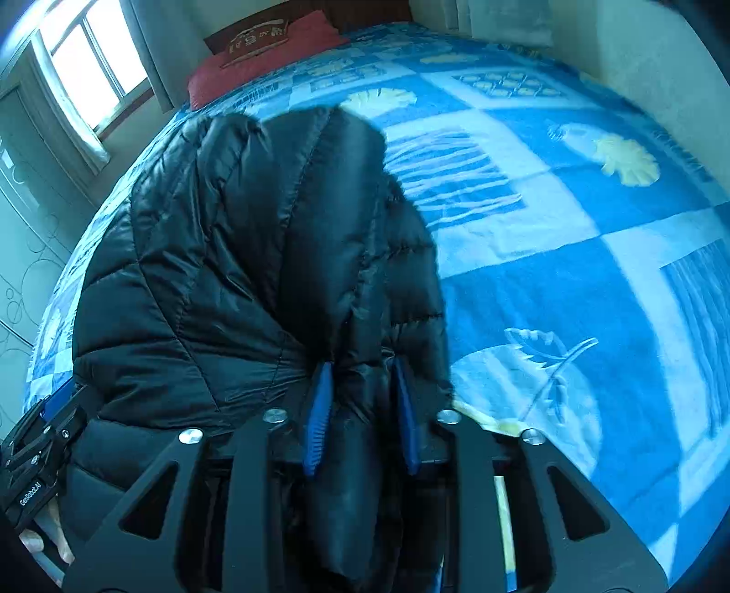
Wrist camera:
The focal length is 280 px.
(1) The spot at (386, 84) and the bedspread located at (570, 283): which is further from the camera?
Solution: spot at (386, 84)
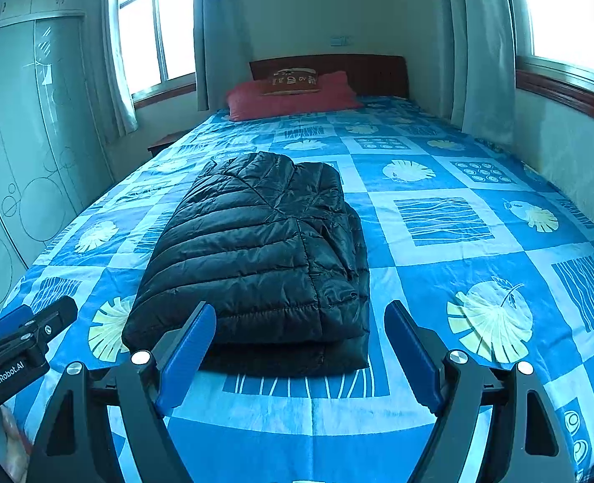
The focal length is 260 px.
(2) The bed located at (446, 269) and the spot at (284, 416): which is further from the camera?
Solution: bed located at (446, 269)
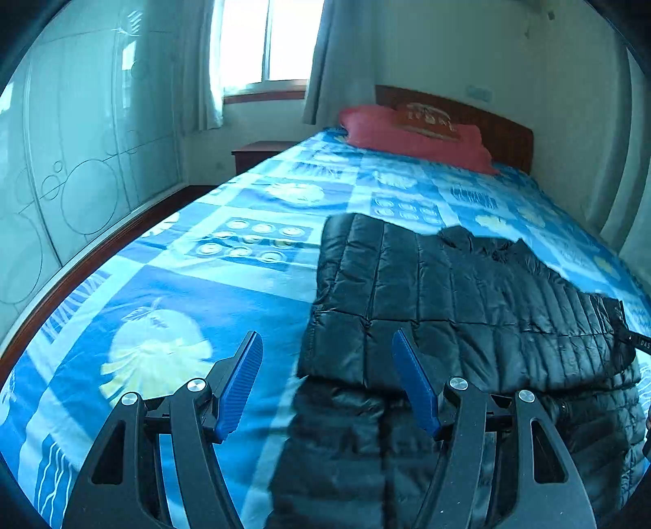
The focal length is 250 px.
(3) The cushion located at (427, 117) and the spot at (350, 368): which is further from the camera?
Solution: cushion located at (427, 117)
